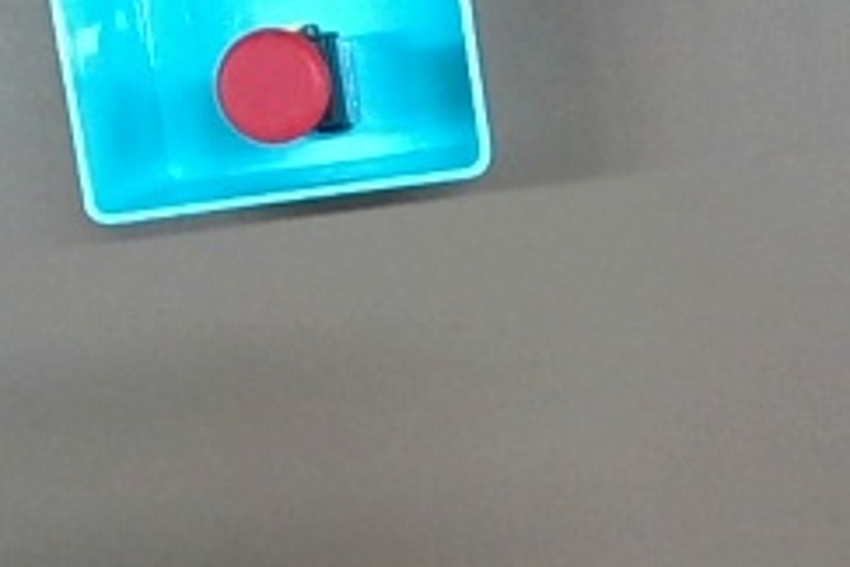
the red button span across - 0.038 meters
depth of the red button - 0.454 meters
